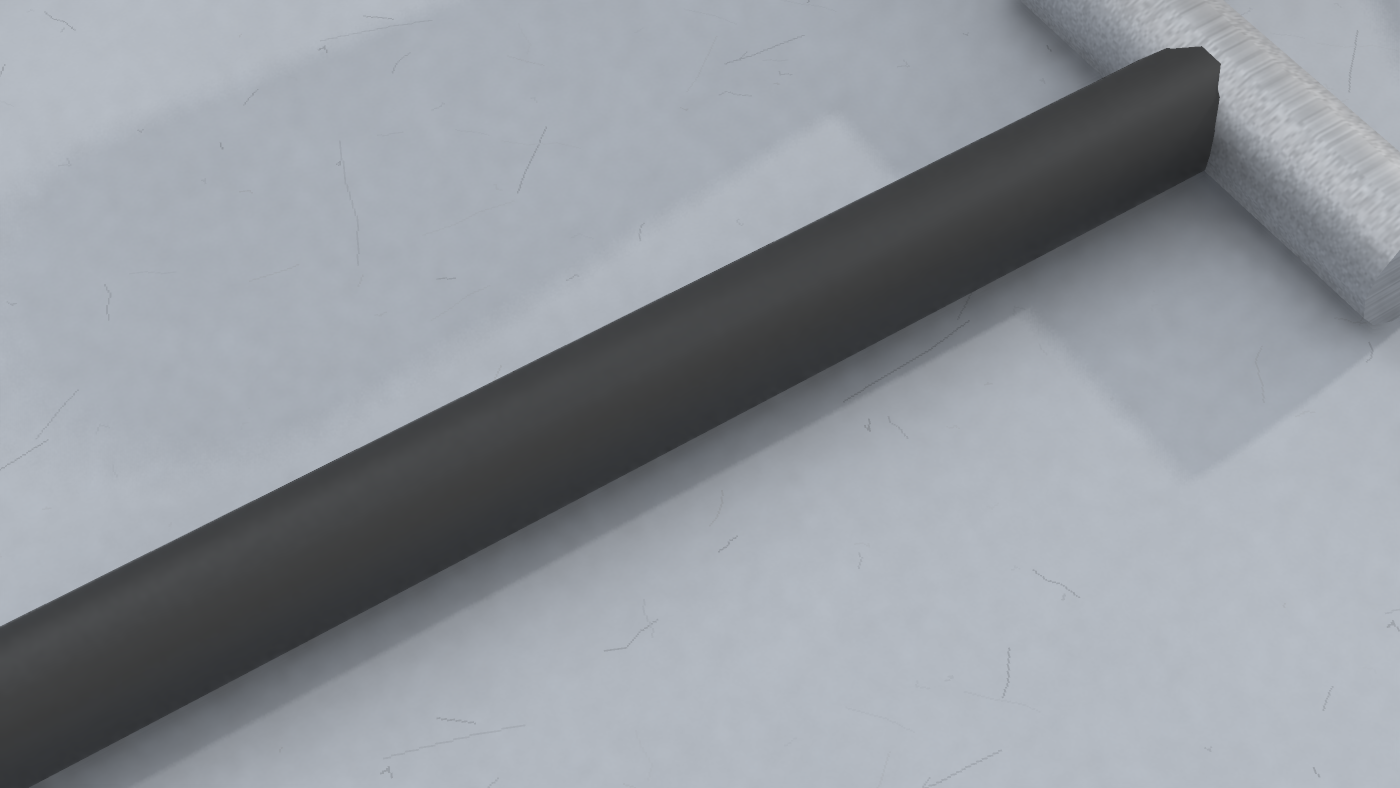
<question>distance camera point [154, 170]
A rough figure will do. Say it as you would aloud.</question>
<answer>Forty-five centimetres.</answer>
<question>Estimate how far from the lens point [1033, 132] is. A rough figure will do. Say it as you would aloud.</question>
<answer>Forty-two centimetres.</answer>
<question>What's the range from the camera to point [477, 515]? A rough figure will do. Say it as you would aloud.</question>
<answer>Thirty-seven centimetres.</answer>
